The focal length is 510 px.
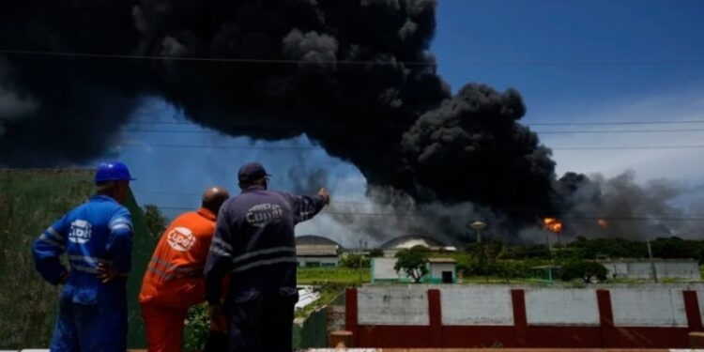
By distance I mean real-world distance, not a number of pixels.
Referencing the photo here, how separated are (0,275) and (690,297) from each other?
2432 cm

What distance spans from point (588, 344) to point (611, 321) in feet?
4.53

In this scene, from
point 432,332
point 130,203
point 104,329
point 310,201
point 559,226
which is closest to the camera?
point 104,329

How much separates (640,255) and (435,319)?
148 ft

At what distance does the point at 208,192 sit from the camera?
299cm

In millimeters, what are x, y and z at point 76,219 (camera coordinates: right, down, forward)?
(-1500, 235, 2760)

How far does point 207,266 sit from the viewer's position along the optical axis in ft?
8.27

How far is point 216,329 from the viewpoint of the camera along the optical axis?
2662 millimetres

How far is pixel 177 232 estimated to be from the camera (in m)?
2.78

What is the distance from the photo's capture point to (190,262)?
2.70 m

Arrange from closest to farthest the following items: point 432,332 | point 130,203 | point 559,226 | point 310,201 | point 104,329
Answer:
point 104,329 → point 310,201 → point 130,203 → point 432,332 → point 559,226

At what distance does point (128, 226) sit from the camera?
8.86ft

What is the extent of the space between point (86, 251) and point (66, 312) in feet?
1.11

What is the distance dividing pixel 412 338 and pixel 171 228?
19.9m

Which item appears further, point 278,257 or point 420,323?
point 420,323

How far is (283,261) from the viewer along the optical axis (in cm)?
267

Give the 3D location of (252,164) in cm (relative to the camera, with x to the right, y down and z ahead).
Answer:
(-57, -6, 290)

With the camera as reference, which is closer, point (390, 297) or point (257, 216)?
point (257, 216)

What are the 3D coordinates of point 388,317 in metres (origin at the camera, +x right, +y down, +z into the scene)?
(1.52, 5.98, 21.39)

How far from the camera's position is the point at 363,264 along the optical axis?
186ft

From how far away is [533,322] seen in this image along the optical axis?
21.1 meters

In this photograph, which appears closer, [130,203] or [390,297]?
[130,203]

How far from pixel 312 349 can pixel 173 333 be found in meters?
0.99
